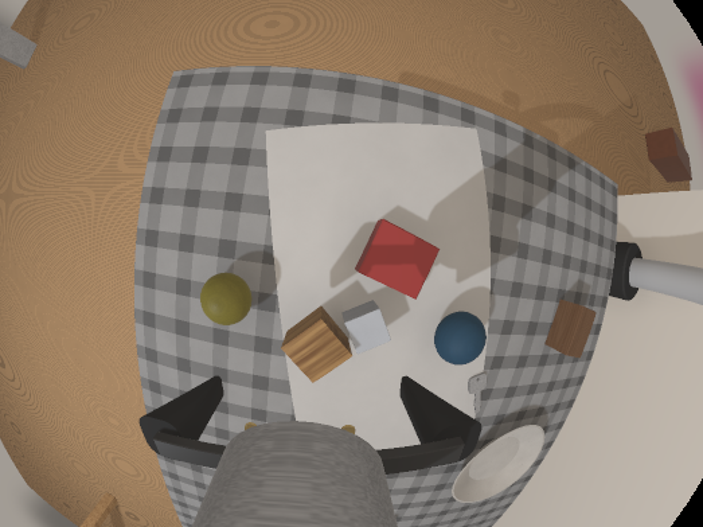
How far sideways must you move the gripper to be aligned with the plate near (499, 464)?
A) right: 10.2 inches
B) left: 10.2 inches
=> A
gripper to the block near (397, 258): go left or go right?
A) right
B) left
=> A
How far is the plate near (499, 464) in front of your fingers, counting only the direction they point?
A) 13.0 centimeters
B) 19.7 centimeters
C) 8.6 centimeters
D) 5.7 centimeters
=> C
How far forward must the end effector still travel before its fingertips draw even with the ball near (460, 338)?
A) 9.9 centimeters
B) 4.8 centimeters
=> B
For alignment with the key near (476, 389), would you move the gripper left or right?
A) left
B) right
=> B
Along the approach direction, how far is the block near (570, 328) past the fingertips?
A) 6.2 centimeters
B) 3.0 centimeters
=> A
